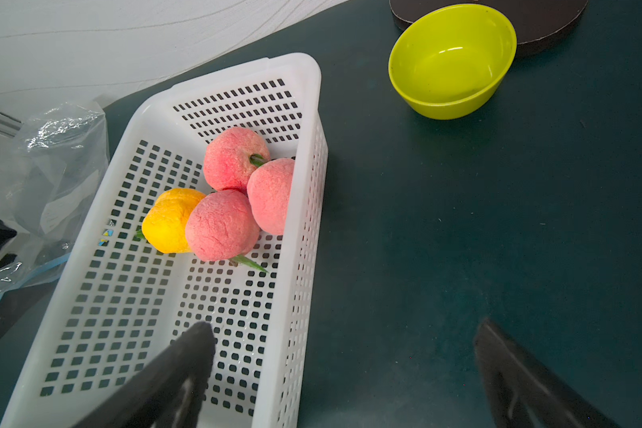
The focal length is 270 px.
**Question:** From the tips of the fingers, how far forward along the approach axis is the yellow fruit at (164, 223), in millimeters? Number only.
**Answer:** 180

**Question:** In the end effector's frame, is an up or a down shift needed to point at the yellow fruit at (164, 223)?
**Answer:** down

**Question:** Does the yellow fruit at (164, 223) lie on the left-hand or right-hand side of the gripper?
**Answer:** left

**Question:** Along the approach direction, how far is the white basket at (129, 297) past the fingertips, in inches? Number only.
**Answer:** 6.3

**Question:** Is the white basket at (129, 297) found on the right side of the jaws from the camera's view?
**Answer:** Nope

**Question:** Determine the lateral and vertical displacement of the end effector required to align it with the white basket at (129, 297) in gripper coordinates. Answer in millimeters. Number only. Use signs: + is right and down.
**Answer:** [-240, 157]

